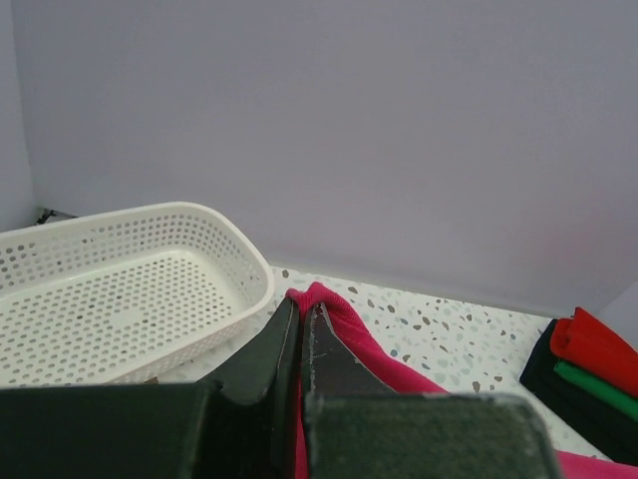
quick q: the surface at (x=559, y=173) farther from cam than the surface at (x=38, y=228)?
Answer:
yes
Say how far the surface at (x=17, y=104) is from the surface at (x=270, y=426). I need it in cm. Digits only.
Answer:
64.2
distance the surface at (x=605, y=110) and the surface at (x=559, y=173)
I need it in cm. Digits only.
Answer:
11.2
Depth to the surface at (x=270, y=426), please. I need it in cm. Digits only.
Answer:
5.4
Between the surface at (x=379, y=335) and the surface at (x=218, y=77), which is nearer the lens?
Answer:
surface at (x=218, y=77)
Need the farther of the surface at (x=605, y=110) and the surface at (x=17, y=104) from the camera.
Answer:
surface at (x=605, y=110)
